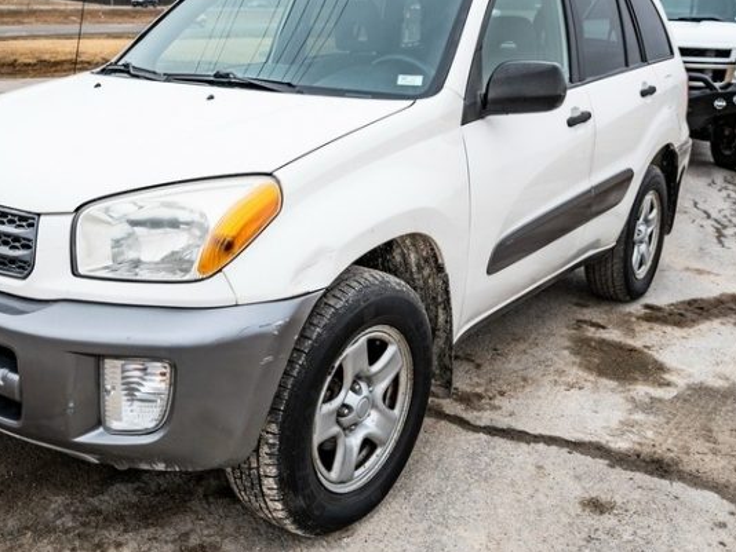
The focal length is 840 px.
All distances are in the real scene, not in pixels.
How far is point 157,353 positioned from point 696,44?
8.21 m

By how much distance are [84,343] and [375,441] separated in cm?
106

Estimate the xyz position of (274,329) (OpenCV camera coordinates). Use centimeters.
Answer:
(-24, 14, 214)

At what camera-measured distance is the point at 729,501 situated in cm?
296

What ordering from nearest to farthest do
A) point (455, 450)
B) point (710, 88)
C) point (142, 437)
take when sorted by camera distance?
1. point (142, 437)
2. point (455, 450)
3. point (710, 88)

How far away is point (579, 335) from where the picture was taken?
430cm

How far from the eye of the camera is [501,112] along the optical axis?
9.70 ft

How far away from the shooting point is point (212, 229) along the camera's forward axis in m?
2.13

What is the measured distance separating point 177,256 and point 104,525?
102 centimetres

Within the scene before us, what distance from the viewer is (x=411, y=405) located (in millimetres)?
2802

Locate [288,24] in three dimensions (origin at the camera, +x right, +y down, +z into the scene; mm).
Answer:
(-312, -989, 3248)

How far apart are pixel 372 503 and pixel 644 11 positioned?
335 cm

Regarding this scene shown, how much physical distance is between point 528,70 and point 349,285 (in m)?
1.06

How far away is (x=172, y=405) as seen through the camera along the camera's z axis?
2.10 metres

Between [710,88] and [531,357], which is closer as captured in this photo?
[531,357]

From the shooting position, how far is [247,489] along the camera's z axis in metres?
2.38

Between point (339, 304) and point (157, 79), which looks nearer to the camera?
point (339, 304)

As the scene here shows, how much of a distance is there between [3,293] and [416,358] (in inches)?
49.9

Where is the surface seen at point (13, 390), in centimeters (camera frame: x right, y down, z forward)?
(-91, 29, 212)

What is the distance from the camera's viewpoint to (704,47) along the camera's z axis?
8756mm

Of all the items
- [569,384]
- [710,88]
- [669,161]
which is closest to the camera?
[569,384]

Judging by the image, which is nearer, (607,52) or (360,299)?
(360,299)

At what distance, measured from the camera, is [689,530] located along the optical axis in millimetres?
2781
